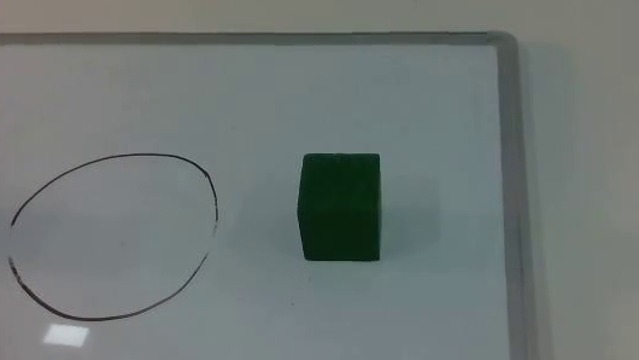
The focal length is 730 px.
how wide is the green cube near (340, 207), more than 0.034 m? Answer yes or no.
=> Yes.
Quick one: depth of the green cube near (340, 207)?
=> 428 mm.
